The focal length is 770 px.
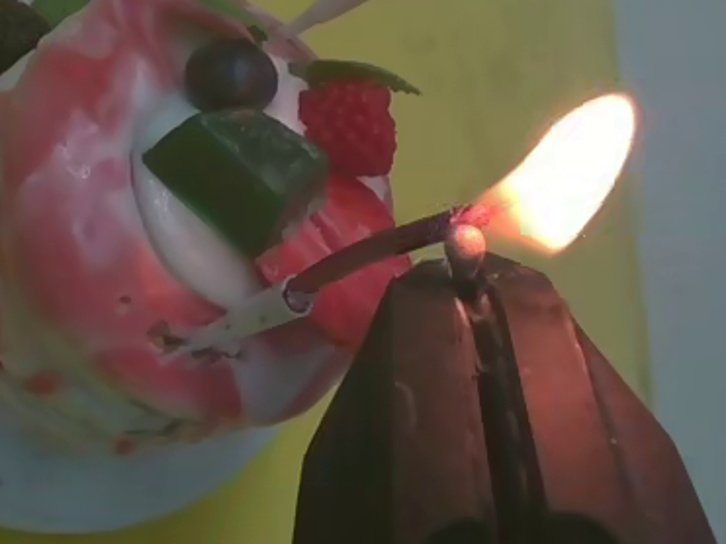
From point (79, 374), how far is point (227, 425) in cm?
2.5

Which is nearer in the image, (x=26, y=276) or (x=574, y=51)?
(x=26, y=276)

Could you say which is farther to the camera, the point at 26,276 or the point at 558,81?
the point at 558,81

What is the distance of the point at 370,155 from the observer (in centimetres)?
13.3

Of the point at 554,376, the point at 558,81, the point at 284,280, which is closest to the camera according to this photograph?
the point at 554,376

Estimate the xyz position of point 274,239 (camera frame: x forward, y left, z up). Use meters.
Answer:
(0.118, 0.013, 0.005)

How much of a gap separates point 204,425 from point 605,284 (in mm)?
268

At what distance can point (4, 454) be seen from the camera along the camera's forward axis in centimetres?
15.2

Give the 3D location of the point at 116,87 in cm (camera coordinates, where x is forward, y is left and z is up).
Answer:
(12.0, 3.9, 2.9)

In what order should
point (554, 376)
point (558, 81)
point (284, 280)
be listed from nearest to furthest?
point (554, 376), point (284, 280), point (558, 81)

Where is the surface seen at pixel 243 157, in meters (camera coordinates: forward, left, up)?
(0.113, 0.018, 0.017)

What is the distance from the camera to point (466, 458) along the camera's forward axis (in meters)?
0.064

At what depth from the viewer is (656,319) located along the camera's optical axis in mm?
388

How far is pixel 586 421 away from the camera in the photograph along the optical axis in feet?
0.221

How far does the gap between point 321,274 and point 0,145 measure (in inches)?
2.22

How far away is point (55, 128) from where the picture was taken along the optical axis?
0.383 ft

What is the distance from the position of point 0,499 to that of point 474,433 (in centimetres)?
11.8

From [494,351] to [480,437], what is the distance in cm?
1.2

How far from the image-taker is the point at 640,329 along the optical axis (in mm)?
373

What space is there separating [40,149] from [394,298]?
0.066 m

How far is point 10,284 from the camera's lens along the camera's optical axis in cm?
12.1

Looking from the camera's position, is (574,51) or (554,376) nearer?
(554,376)

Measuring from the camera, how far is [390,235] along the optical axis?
0.105 metres
